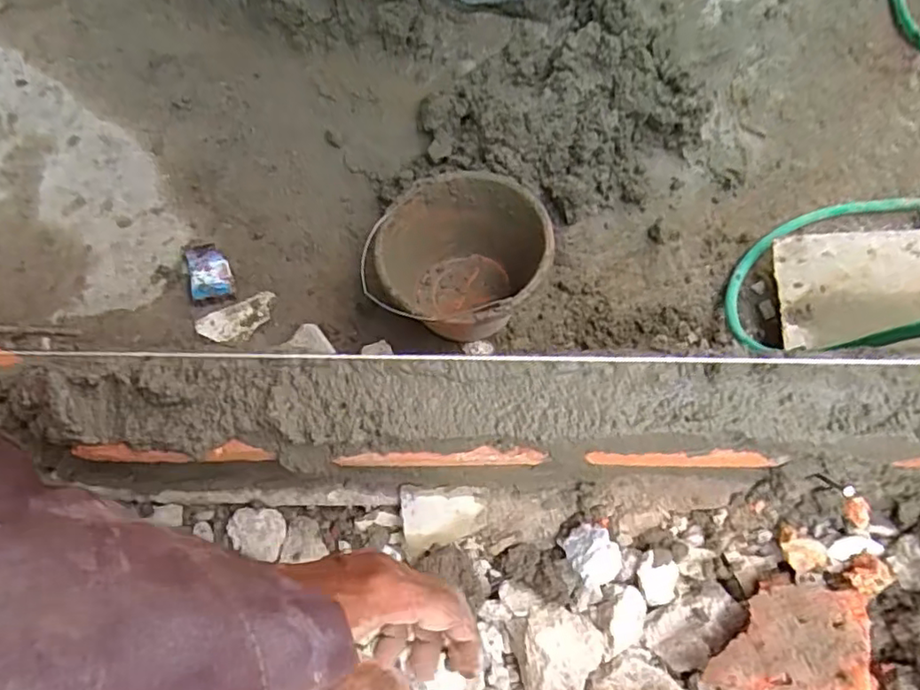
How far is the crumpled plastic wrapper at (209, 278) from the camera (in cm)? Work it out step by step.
Opposite edges: (205, 244), (214, 302)
Actual span: about 9.7 cm
Span in the image = sqrt((214 - 205)^2 + (302 - 244)^2) = 59 px
Focal length: about 610 px
Distance = focal length * actual span / span in the image = 610 * 9.7 / 59 = 100.3 cm
